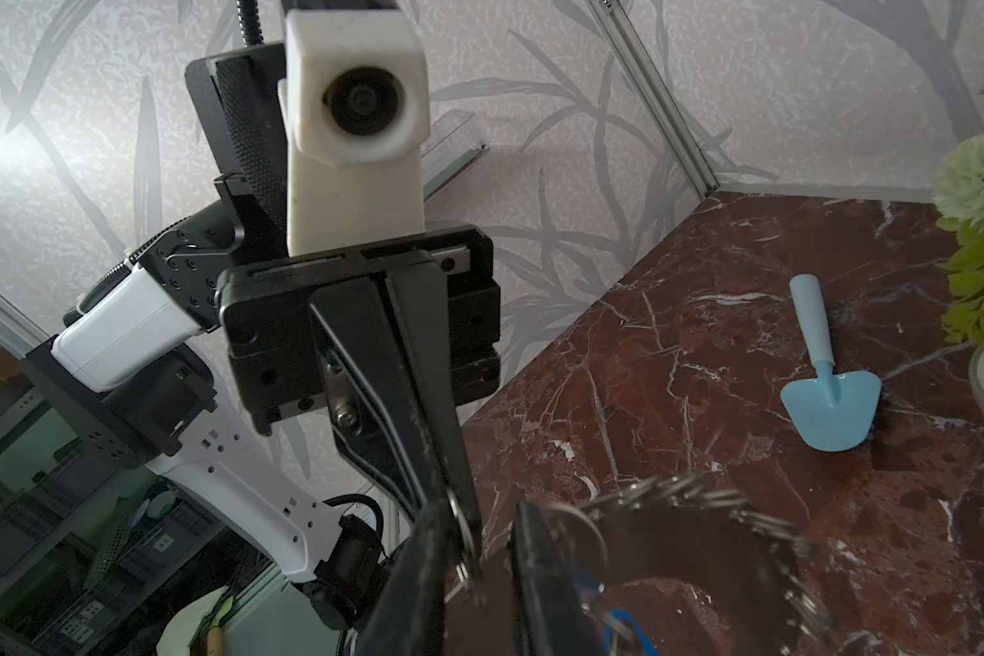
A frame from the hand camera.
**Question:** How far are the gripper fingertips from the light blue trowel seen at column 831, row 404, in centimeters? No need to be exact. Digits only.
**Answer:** 44

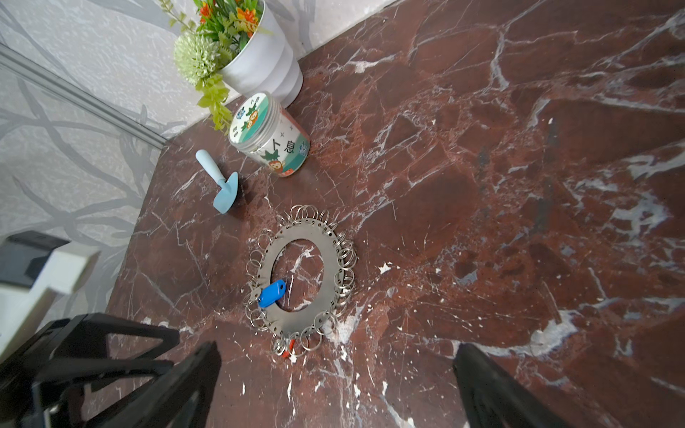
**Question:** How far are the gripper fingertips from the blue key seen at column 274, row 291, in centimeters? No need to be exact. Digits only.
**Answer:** 23

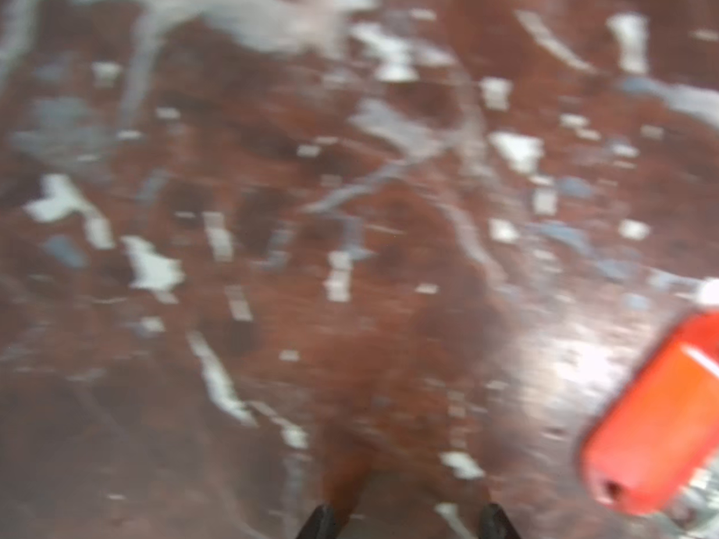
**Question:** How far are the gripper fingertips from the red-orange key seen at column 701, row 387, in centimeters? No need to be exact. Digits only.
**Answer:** 7

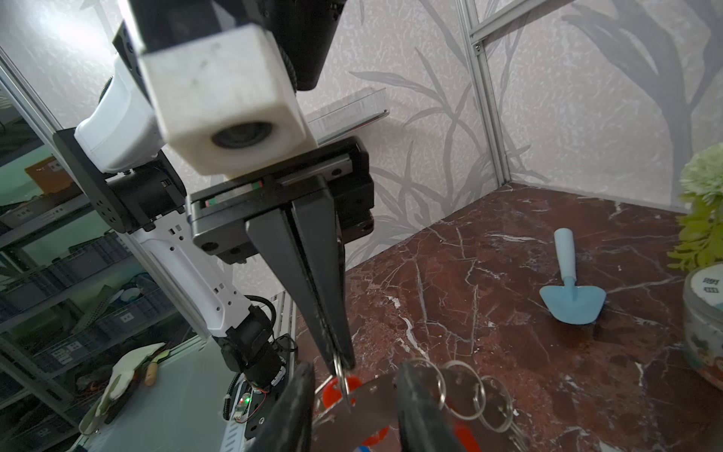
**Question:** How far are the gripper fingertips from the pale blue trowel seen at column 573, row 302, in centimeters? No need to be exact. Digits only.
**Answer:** 42

